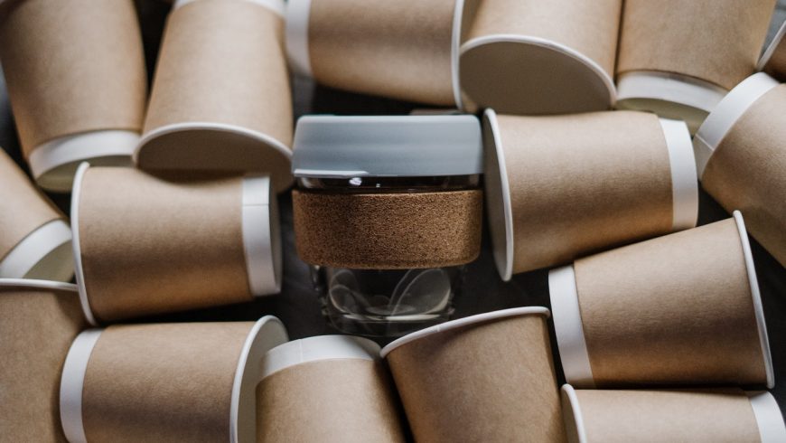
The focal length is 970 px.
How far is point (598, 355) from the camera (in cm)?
44.9
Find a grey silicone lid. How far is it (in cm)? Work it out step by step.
Location: (388, 146)
Endpoints: (294, 147), (480, 146)
Span in the image = √((480 − 294)² + (147 − 146)²) = 186 px
Physical span ≈ 8.5 cm
Depth = focal length × physical span / span in the image = 970 × 8.5 / 186 = 44.3 cm
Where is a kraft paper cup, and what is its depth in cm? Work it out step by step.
Location: (664, 313)
Endpoints: (554, 324), (760, 304)
Span in the image = √((760 − 554)² + (324 − 304)²) = 207 px
Physical span ≈ 9.4 cm
Depth = focal length × physical span / span in the image = 970 × 9.4 / 207 = 44.0 cm
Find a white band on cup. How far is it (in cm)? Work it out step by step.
Location: (569, 327)
Endpoints: (558, 268), (580, 387)
Span in the image = √((580 − 558)² + (387 − 268)²) = 121 px
Physical span ≈ 5.7 cm
Depth = focal length × physical span / span in the image = 970 × 5.7 / 121 = 45.7 cm
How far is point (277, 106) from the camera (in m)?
0.488
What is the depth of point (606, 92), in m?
0.478
